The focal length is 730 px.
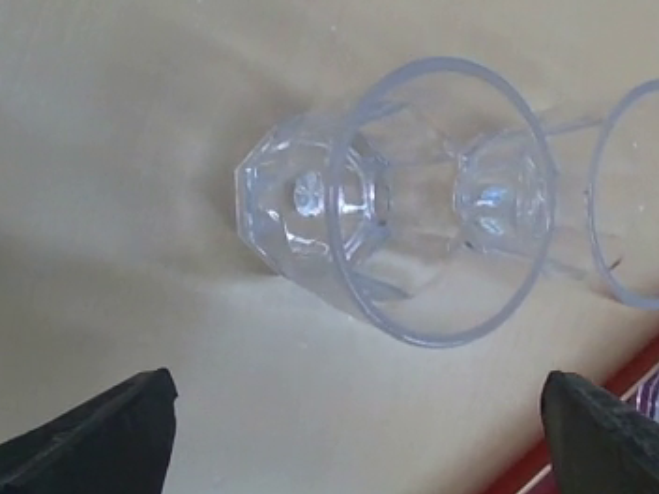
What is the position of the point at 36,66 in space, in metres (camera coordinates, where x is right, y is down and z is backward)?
(-0.070, -0.043, -0.186)

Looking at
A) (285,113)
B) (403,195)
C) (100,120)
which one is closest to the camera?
(100,120)

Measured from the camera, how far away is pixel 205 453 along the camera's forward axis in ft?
0.696

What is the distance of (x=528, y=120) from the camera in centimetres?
26.5

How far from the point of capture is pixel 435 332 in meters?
0.250

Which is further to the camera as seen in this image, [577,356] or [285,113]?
[577,356]

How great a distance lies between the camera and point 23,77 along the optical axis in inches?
7.26

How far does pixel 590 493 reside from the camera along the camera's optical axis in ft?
0.382

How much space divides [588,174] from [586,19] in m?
0.058

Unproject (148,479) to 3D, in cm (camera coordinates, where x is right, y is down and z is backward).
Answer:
(-3.3, 4.3, -13.6)

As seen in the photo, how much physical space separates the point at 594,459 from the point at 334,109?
0.463 ft

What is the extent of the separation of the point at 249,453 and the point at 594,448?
12.8cm

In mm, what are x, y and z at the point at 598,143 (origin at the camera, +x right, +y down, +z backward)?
(105, -41, -283)

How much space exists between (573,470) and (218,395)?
0.377 feet

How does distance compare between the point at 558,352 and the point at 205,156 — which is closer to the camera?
the point at 205,156

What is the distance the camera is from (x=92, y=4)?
0.191m

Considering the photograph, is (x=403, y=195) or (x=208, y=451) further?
(x=403, y=195)

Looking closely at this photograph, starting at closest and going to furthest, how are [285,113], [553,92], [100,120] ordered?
[100,120] < [285,113] < [553,92]

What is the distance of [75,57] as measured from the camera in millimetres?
190

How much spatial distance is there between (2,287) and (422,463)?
0.480 ft

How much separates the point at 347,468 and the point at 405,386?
34 millimetres

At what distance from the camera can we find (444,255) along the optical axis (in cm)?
25.0

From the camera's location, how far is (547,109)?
26.8 centimetres
